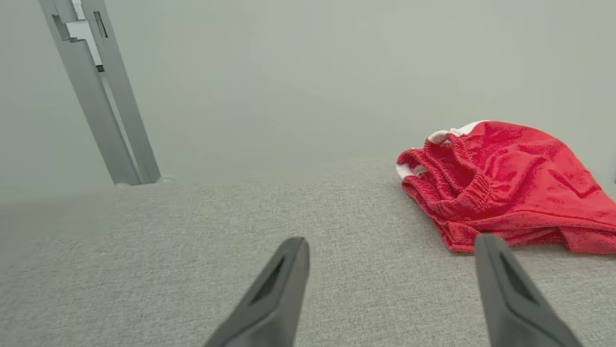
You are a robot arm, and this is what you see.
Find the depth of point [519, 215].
Roughly 25.9 cm.
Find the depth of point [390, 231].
Roughly 30.8 cm.
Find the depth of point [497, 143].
Roughly 35.2 cm.
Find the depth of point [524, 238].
Roughly 27.1 cm.
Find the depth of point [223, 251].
Roughly 30.7 cm.
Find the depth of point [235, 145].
Roughly 74.3 cm.
